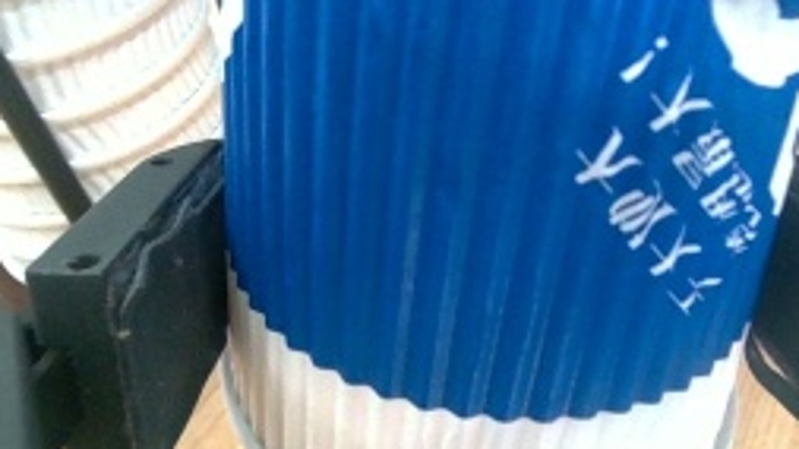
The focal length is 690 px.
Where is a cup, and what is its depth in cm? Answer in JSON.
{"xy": [516, 93], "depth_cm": 5.9}
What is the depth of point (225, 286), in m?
0.09
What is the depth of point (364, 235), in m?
0.07
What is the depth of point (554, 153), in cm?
6.1
